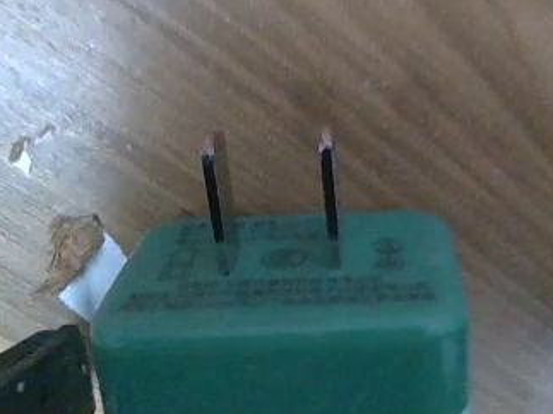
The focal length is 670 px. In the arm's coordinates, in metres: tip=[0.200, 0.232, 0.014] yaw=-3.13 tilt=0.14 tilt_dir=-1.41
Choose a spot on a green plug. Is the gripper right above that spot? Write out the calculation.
Green plug: pixel (281, 354)
Spot straight below the gripper: (358, 366)
Gap right in the picture: about -0.007 m
Gap up in the picture: about 0.019 m
Picture right, in the arm's axes = (cos(yaw), sin(yaw)) = (cos(-3.13), sin(-3.13)) = (-1.000, -0.012)
Picture up, in the arm's axes = (-sin(yaw), cos(yaw)) = (0.012, -1.000)
Move = gap right * picture right + gap up * picture up = -0.007 * (-1.000, -0.012) + 0.019 * (0.012, -1.000) = (0.007, -0.019) m
Target = tip + move = (0.200, 0.232) + (0.007, -0.019) = (0.207, 0.213) m
Length of the move = sqrt(0.007^2 + (-0.019)^2) = 0.02025 m
Lined up (within 0.02 m)? 0.02025 >= 0.02, so no
